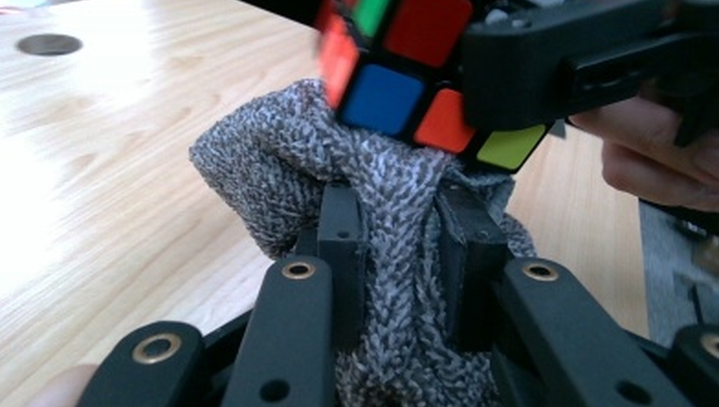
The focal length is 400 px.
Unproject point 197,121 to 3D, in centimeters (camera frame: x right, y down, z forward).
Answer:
(-12.6, -6.3, 30.5)

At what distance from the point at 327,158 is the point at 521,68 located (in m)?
0.045

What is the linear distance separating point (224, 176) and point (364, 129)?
0.050 meters

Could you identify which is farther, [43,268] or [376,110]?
[43,268]

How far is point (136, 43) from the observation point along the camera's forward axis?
15.14 inches

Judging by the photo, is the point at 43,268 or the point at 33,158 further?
the point at 33,158

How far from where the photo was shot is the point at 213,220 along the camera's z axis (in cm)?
23.4

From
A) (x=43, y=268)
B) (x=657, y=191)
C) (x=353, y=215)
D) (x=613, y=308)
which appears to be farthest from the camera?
(x=613, y=308)

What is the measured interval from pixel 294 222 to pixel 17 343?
14.5cm

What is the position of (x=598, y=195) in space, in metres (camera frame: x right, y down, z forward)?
(0.200, -0.007, 0.334)

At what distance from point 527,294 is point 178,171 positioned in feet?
0.805

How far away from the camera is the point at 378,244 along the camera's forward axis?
0.088 metres

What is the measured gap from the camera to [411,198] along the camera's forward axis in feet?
0.289

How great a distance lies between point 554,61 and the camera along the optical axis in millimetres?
81

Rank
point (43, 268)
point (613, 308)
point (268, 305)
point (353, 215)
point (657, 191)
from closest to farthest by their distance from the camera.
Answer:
point (268, 305)
point (353, 215)
point (657, 191)
point (43, 268)
point (613, 308)

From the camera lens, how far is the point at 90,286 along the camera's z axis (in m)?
0.188

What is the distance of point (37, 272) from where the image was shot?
18.8 centimetres

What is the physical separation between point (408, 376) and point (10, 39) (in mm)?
454

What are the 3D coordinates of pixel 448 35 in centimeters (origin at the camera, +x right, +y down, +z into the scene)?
(1.9, -3.5, 8.3)

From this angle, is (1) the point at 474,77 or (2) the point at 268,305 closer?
(2) the point at 268,305

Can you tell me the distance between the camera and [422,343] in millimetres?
86

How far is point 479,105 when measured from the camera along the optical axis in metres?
0.089

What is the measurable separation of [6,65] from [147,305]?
0.912 feet
